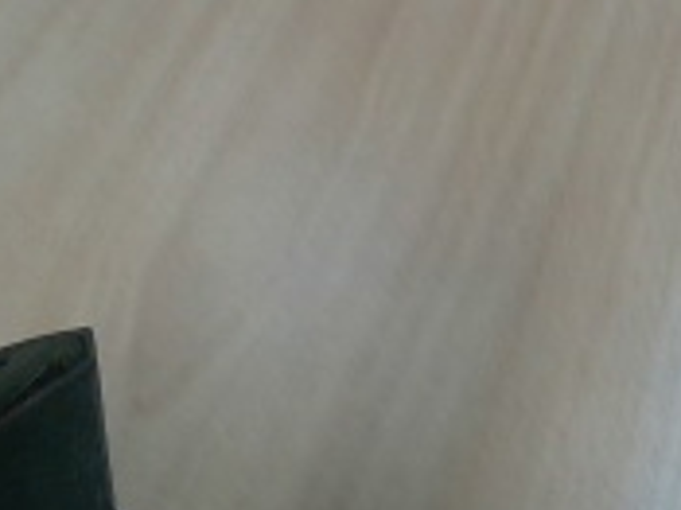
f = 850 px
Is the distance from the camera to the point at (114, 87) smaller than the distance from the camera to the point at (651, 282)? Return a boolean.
False

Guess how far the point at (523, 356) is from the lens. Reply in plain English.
12.9 cm.

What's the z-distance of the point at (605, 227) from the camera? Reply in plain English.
13.8 cm or so.

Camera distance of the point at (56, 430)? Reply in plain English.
8.1 cm.

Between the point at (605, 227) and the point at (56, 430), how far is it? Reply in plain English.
roughly 9.3 cm

